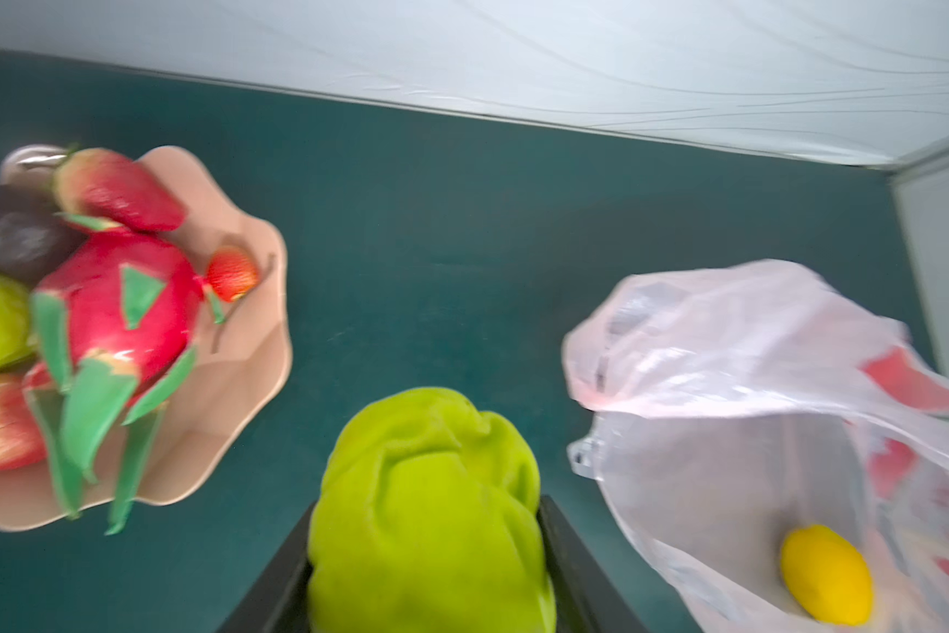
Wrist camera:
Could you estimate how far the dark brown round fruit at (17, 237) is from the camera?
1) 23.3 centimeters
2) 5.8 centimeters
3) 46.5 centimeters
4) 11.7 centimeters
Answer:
1
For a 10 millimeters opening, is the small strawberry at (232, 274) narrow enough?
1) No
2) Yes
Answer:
1
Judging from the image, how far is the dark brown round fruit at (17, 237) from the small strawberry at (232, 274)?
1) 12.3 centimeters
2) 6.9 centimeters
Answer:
1
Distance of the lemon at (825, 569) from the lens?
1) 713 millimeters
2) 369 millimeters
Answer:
2
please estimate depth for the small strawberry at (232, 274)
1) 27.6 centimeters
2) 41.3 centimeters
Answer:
1
